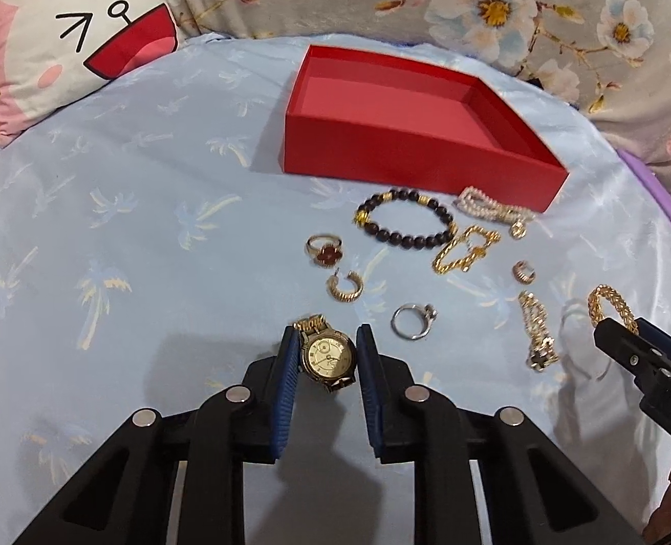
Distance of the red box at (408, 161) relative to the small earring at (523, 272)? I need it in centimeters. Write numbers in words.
Twelve centimetres
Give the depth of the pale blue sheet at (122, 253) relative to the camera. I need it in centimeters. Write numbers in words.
Sixteen centimetres
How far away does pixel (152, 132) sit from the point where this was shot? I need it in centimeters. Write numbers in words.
Twenty-four centimetres
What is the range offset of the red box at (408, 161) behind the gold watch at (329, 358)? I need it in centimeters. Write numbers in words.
Ten centimetres
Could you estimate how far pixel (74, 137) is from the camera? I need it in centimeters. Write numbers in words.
Twenty-three centimetres
